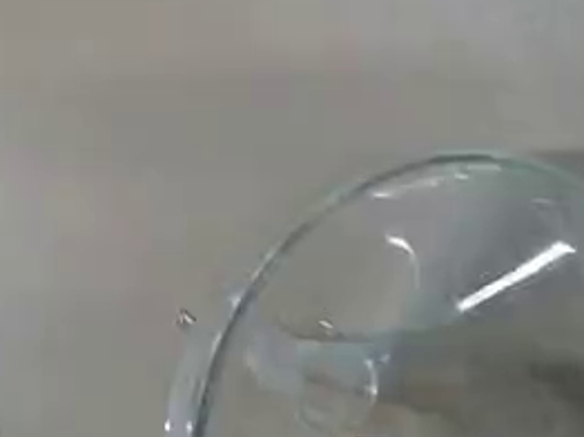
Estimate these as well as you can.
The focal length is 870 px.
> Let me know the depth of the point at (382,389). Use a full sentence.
The picture puts the point at (382,389) at a depth of 244 mm.
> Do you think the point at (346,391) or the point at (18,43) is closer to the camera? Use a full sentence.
Of the two, the point at (346,391) and the point at (18,43), the one nearest the camera is the point at (346,391).
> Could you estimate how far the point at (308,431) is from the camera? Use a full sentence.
The picture puts the point at (308,431) at a depth of 261 mm.
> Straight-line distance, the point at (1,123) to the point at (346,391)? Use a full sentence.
A string stretched from the point at (1,123) to the point at (346,391) would measure 166 mm.
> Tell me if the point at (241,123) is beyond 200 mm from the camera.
Yes.
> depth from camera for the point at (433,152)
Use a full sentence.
As far as I can tell, the point at (433,152) is 223 mm from the camera.
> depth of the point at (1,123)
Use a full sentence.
The camera is separated from the point at (1,123) by 319 mm.
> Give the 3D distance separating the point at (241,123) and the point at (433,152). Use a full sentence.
The direct distance between the point at (241,123) and the point at (433,152) works out to 61 mm.
